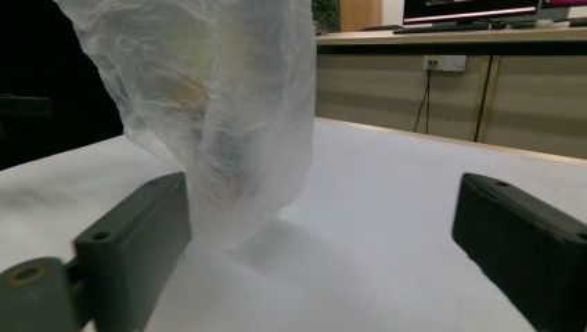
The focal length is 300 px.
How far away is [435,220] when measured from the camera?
305 millimetres

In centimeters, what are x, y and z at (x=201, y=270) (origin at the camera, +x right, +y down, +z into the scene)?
(-8.2, 9.4, 27.2)

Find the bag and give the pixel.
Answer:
(209, 116)

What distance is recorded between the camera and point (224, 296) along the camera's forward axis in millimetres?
244

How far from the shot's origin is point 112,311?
64 mm

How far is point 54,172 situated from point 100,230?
1.791 ft

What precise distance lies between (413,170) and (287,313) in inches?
10.37

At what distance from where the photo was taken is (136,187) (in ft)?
1.39

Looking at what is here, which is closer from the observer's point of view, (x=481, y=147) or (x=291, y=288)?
(x=291, y=288)

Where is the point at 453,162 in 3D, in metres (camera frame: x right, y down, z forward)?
(0.222, -0.006, 0.412)

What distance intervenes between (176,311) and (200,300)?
19mm

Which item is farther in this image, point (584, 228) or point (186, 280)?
point (186, 280)

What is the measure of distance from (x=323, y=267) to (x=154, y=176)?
305 mm

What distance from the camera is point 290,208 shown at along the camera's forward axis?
34.6cm

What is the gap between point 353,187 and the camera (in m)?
0.38

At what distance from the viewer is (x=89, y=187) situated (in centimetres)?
43.2

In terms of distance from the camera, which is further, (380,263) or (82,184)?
(82,184)

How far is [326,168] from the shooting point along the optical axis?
427 mm
